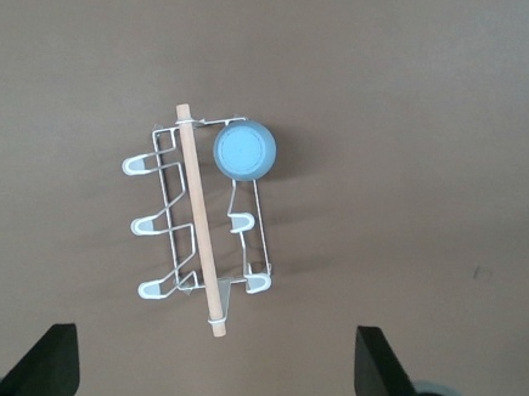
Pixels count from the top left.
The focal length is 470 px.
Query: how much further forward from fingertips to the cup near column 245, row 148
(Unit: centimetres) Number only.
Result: 34.3
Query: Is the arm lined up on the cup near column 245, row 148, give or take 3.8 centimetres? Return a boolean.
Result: false
